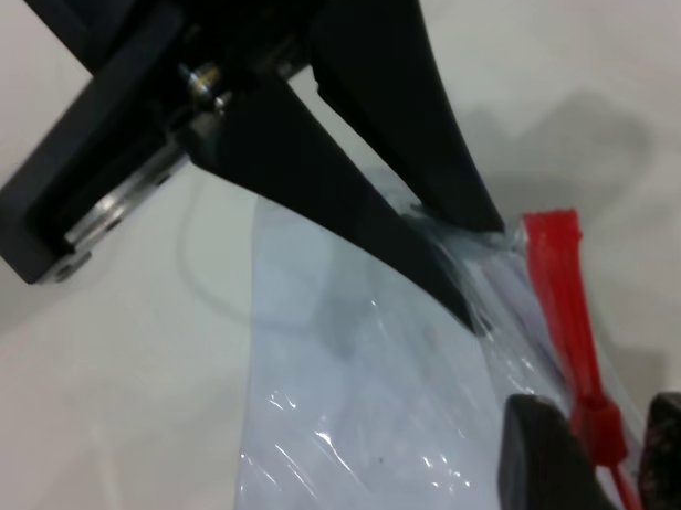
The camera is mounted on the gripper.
Relative to the camera, the spot at pixel (600, 240) sits at a depth of 10.6 inches.
The camera sees the spot at pixel (479, 395) at a depth of 10.7 inches.
The camera sees the spot at pixel (211, 240) at a depth of 13.9 inches.
The camera sees the spot at pixel (19, 102) at a depth of 18.2 inches.
Looking through the camera, the spot at pixel (352, 490) is about 11.3 inches away.
Looking through the camera, the spot at pixel (185, 380) is about 13.3 inches away.
The depth of the spot at pixel (0, 25) is 19.5 inches.
